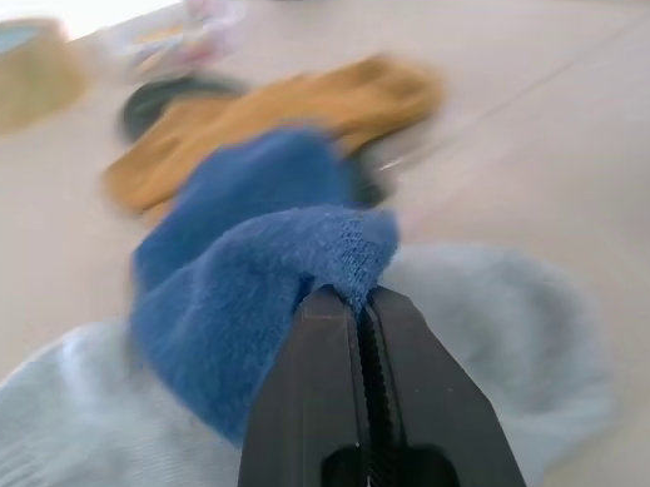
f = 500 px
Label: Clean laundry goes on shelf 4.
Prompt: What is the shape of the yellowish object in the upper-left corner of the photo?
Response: The object appears to be round, like a short cylinder.

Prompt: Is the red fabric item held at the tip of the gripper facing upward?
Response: The held fabric item is blue, not red.

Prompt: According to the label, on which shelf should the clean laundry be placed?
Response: The clean laundry should be placed on shelf 4.

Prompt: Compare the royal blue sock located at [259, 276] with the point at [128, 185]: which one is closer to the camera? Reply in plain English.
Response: Closer: the royal blue sock located at [259, 276]

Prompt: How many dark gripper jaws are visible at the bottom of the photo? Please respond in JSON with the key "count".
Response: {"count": 2}

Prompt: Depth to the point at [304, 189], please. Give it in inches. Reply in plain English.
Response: Looks like 7.6 in.

